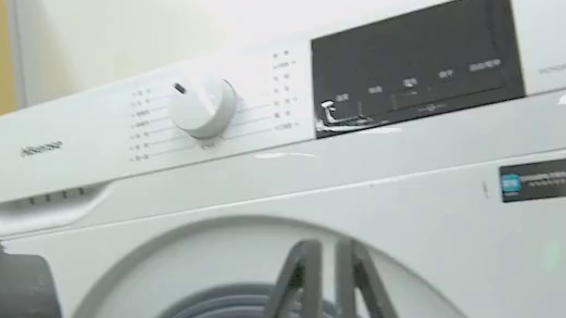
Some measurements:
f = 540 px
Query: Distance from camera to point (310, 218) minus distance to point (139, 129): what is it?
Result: -88 millimeters
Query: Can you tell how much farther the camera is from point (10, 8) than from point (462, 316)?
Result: 900 millimeters
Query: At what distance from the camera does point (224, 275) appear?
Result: 444 millimeters
